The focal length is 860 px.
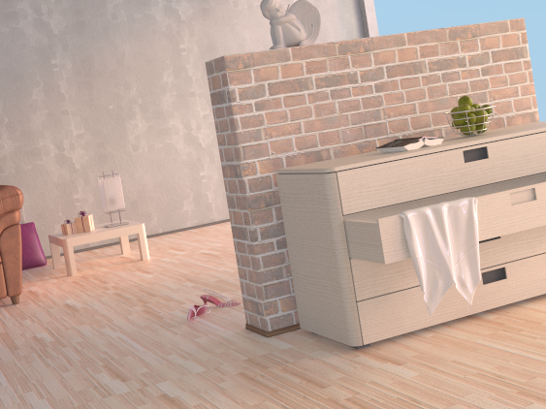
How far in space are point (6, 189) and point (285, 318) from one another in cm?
211

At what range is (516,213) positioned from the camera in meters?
2.87

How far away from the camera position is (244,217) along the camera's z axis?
3.24 metres

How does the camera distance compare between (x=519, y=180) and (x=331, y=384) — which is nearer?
(x=331, y=384)

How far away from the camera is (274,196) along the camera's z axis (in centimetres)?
324

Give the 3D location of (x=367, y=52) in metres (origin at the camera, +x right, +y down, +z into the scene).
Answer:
(0.37, -0.60, 3.39)

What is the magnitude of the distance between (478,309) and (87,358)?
1467 mm

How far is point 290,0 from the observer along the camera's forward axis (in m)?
7.28

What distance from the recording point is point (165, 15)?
6.82 meters

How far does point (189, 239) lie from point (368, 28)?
8.53 feet

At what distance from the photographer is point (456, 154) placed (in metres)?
3.02

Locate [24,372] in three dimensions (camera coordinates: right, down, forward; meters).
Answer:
(-0.94, 0.63, 3.25)

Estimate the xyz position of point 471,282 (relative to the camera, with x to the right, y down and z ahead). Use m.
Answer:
(0.63, 0.25, 2.80)

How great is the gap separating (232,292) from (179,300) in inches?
10.0

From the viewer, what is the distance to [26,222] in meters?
6.41

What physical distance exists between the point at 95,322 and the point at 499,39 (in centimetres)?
219

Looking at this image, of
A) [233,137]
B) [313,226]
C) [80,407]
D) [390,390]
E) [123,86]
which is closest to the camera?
[390,390]

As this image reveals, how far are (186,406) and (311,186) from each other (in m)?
0.84

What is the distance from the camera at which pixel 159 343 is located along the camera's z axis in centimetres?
339

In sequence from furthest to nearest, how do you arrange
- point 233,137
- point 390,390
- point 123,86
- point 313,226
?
1. point 123,86
2. point 233,137
3. point 313,226
4. point 390,390

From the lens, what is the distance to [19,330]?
404cm

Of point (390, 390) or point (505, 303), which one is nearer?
point (390, 390)

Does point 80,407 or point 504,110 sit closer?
point 80,407
